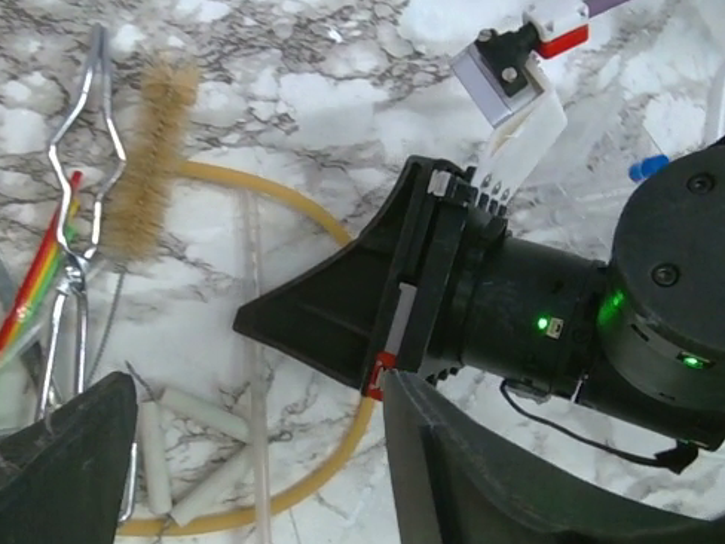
From the camera, how far is the rainbow strip at pixel x=15, y=320? Use a full sentence.
From the lens, the rainbow strip at pixel x=15, y=320 is about 26.7 cm away.
What's the as-the-crow-flies distance from the point at x=479, y=231 to the bristle brush at pixel x=149, y=164? Use a full sentence.
The actual distance between the point at x=479, y=231 and the bristle brush at pixel x=149, y=164 is close to 14.7 cm.
How far off is the bristle brush at pixel x=149, y=164 from whoever took this picture? Use a full sentence.
The bristle brush at pixel x=149, y=164 is at a depth of 28.3 cm.
Tell me the distance between the camera and the point at x=479, y=231. Use a full sentence.
In this image, the depth of the point at x=479, y=231 is roughly 25.2 cm.
Which is the more distant of the point at x=250, y=110 and the point at x=480, y=468? Use a full sentence.
Looking at the point at x=250, y=110 and the point at x=480, y=468, the one further back is the point at x=250, y=110.
